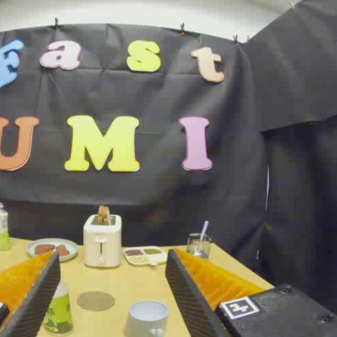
Q1. closer to camera: the toaster near (103, 241) or the cup near (148, 320)?
A1. The cup.

Q2. closer to camera: the point at (294, 191) or the round coaster near (94, 301)?
A2. The round coaster near (94, 301).

Q3. closer to camera: the juice bottle near (58, 312) or the point at (104, 108)?
A3. The juice bottle near (58, 312).

Q4. I need the actual distance from the juice bottle near (58, 312) to the toaster near (103, 241), not the on-screen one.
A4. 39cm.

Q5. If I'm looking through this camera, how far away is the point at (274, 65)?
A5. 101cm.

Q6. Find the depth of the point at (146, 29).
A6. 108cm.

Q7. Measure the straight-line distance from the cup near (148, 320) to the round coaster near (94, 301).
A7. 21cm.

Q8. Please tell me the depth of the point at (160, 235) as seen from the camera.
A8. 101cm.

